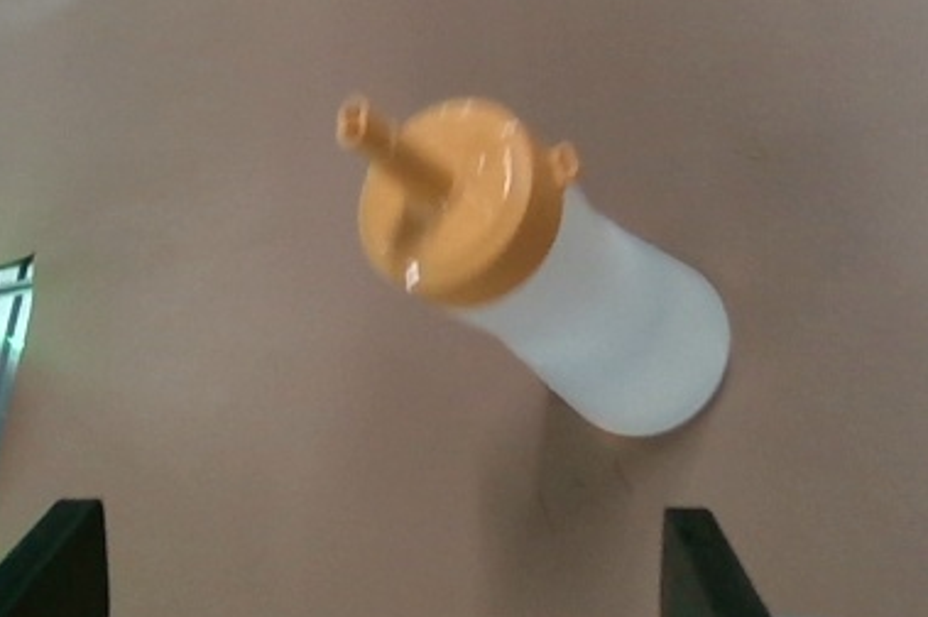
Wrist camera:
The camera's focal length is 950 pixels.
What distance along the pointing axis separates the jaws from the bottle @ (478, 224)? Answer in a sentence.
The approach depth from the fingertips to the bottle @ (478, 224) is about 8 centimeters.
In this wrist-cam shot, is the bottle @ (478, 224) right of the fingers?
yes
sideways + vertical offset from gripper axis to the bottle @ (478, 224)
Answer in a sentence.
The gripper should go 2 centimeters to the right and 4 centimeters up.
